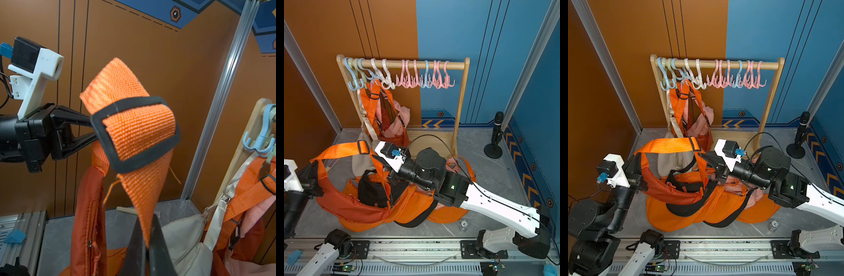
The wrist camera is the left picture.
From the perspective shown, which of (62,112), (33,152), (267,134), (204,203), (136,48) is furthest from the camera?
(204,203)

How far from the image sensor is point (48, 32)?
0.450m

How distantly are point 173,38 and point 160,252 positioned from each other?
2.129 ft

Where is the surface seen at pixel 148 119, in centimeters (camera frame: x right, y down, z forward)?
(0.5, -0.8, 6.7)

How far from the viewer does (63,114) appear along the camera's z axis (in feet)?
0.734

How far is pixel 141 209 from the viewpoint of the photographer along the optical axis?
0.205 ft

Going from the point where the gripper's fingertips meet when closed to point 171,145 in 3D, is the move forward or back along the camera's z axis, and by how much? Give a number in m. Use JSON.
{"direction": "back", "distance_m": 0.020}

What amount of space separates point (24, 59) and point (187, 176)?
2.876 ft

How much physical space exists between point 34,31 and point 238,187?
701mm

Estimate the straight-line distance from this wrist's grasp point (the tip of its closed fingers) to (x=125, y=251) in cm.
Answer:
54.5

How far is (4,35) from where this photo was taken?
16.69 inches

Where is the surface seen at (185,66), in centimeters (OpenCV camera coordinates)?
(19.8, -27.8, 62.3)

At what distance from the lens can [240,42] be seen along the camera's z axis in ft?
2.096

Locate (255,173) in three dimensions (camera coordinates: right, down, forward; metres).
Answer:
(0.311, 0.088, 0.391)

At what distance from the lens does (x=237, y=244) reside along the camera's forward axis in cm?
53.0

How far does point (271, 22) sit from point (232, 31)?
0.444 feet

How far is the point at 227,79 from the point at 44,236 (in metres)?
0.957

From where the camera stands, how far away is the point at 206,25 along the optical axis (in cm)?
58.8

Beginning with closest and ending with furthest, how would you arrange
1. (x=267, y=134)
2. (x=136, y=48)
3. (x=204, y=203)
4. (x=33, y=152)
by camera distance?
(x=33, y=152)
(x=267, y=134)
(x=136, y=48)
(x=204, y=203)

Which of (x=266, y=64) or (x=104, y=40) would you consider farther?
(x=266, y=64)

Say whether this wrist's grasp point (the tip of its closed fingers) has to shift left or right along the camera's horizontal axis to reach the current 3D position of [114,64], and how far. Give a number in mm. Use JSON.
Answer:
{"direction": "left", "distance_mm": 18}

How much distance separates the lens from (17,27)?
1.398 ft

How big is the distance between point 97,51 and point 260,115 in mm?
518

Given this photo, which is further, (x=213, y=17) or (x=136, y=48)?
(x=213, y=17)

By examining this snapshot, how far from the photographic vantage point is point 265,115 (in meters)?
0.375

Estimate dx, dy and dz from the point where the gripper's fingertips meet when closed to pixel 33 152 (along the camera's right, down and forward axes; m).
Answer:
(-0.133, -0.032, 0.101)

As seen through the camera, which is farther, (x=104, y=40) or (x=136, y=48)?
(x=136, y=48)
